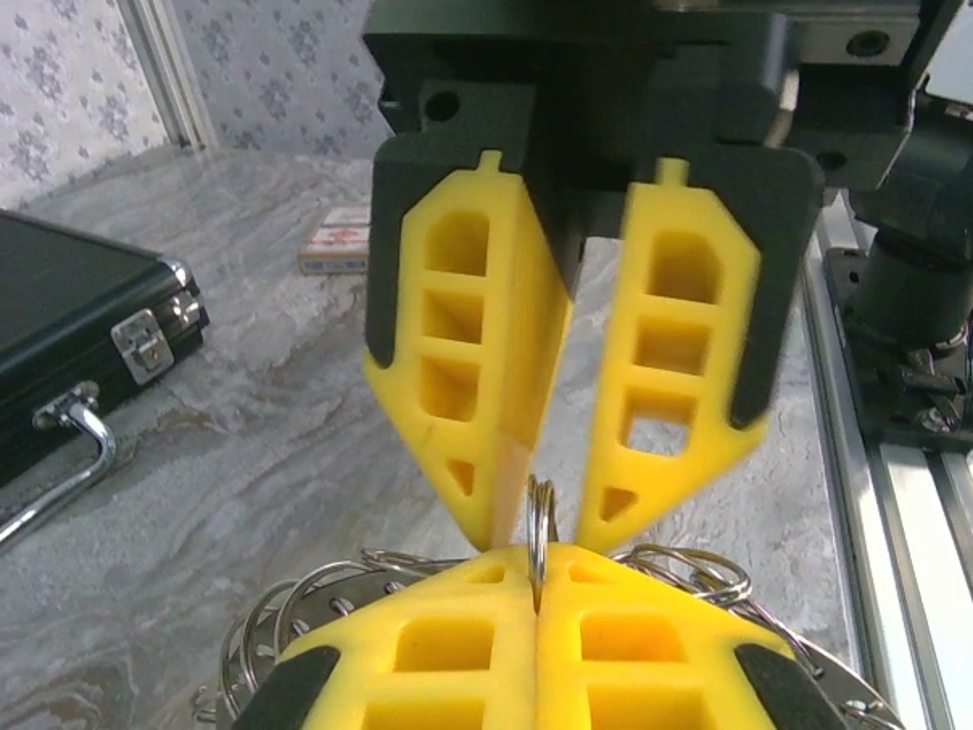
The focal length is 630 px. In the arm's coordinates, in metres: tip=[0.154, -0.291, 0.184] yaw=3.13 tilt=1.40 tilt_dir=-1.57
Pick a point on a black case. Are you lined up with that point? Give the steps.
Black case: at (87, 302)
Going straight down, the gripper lands: below the image
Error right in the image ~ -0.254 m
Error up in the image ~ 0.241 m
Image right, in the arm's axes = (cos(yaw), sin(yaw)) = (cos(3.13), sin(3.13)) = (-1.000, 0.012)
Image up, in the arm's axes = (-sin(yaw), cos(yaw)) = (-0.012, -1.000)
Move = error right * image right + error up * image up = -0.254 * (-1.000, 0.012) + 0.241 * (-0.012, -1.000) = (0.251, -0.244) m
Goal = tip + move = (0.154, -0.291) + (0.251, -0.244) = (0.405, -0.535) m
Distance to move = sqrt(0.251**2 + (-0.244)**2) = 0.350 m
Lined up (within 0.02 m)? 0.350 >= 0.02, so no
